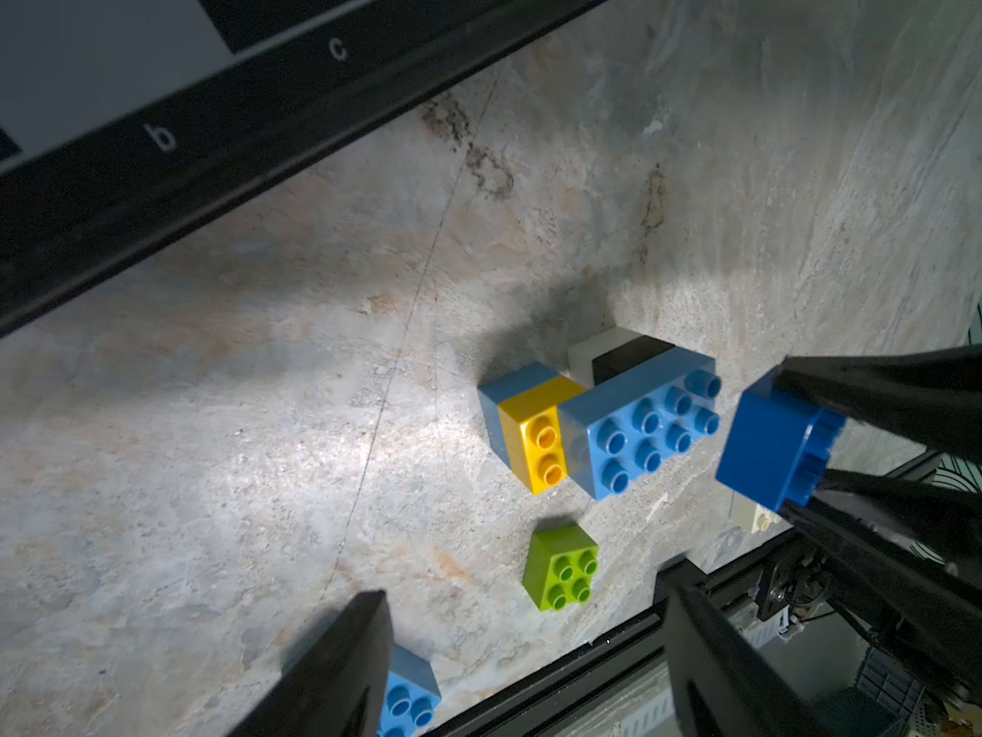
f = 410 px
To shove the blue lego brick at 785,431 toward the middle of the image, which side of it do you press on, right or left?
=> right
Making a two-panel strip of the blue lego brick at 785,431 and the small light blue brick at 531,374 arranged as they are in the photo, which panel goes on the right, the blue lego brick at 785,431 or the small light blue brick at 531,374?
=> the blue lego brick
